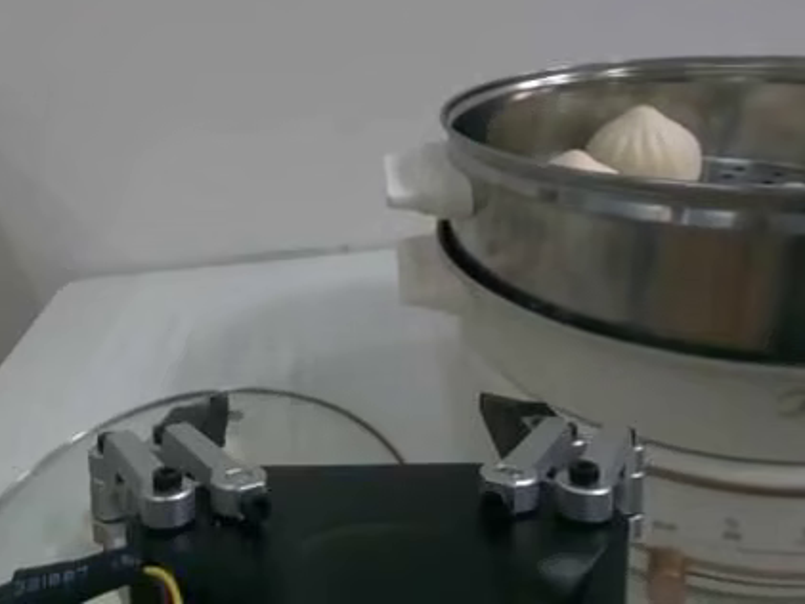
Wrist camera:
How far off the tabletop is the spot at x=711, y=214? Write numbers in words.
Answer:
two hundred nine millimetres
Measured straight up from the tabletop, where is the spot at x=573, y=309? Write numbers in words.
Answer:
one hundred fifty-three millimetres
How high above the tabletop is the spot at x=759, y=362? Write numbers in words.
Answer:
one hundred forty-eight millimetres
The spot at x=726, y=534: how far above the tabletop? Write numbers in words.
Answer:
fifty-three millimetres
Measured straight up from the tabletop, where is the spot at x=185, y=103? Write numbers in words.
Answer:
one hundred eighty-six millimetres
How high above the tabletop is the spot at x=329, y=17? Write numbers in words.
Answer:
two hundred fifty-five millimetres
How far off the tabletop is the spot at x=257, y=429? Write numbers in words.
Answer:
zero millimetres
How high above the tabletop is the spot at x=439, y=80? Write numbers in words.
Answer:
one hundred eighty-three millimetres
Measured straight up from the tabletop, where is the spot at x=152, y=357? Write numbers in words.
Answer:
zero millimetres
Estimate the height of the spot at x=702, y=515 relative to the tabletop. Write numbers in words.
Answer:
sixty-one millimetres
